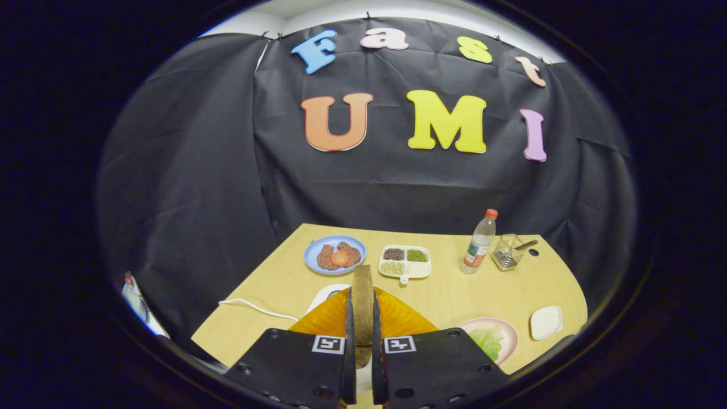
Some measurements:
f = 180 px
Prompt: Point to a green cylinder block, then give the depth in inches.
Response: not found

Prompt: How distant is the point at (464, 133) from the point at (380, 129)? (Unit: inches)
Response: 14.6 in

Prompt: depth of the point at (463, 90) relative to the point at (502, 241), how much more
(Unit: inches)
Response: 2.9 in

